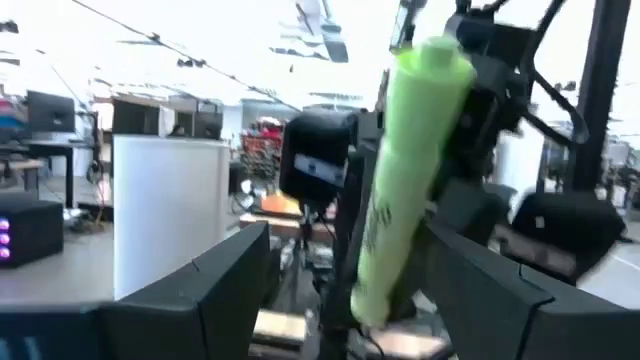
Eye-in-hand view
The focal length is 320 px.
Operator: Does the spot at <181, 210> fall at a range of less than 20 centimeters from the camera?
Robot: Nope.
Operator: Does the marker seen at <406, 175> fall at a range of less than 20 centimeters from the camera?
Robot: Yep.
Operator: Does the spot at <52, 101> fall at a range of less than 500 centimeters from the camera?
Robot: Yep.
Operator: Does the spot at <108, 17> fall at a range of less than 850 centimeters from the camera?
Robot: Yep.
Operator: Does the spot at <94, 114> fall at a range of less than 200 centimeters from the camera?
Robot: Nope.
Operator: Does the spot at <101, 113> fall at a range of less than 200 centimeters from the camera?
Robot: Nope.
